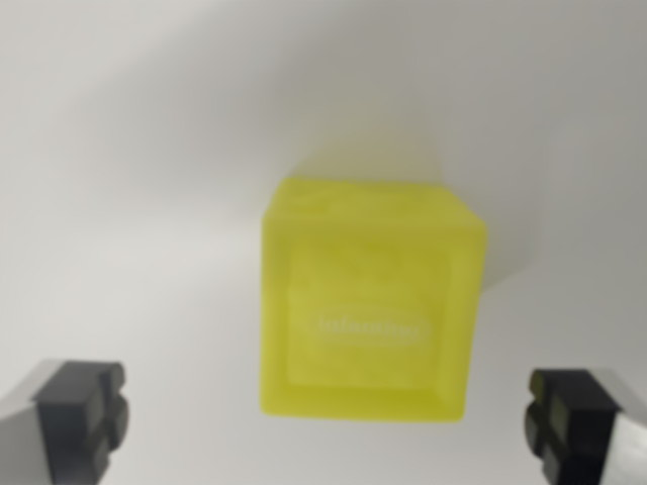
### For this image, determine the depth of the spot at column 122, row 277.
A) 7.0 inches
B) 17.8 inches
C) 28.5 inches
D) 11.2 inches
A

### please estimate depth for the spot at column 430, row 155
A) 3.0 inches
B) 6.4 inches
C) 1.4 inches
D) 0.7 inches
B

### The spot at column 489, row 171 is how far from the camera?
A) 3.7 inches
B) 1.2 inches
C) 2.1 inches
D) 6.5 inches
D

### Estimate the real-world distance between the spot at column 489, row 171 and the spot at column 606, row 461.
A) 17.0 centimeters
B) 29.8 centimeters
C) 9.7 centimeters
C

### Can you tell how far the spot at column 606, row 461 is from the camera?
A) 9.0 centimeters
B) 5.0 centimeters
A

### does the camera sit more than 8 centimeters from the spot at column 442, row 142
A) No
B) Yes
B

